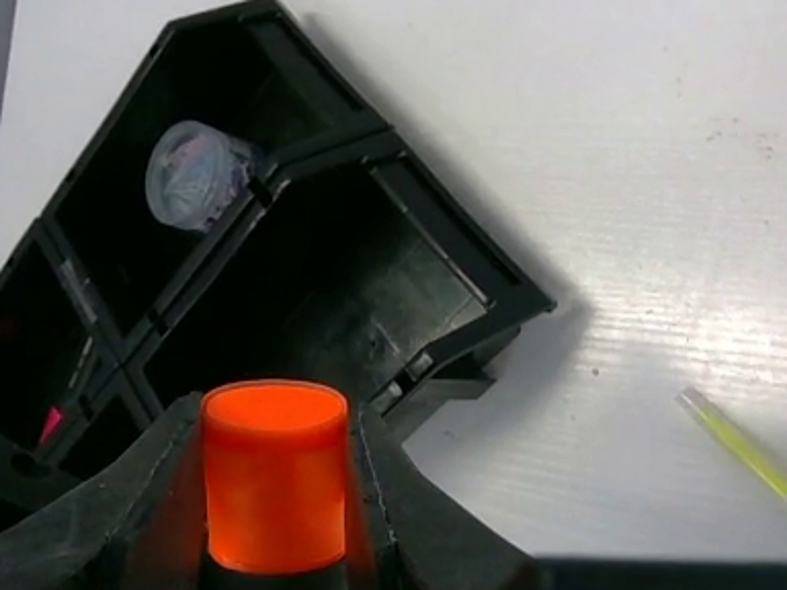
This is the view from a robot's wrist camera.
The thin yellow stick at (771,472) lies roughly ten inches from the fingertips.
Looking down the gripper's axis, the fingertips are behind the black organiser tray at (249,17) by thirteen inches.
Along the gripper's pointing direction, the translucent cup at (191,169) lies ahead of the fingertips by eleven inches.
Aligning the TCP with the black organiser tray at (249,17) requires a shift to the left.
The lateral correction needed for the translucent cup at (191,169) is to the left.
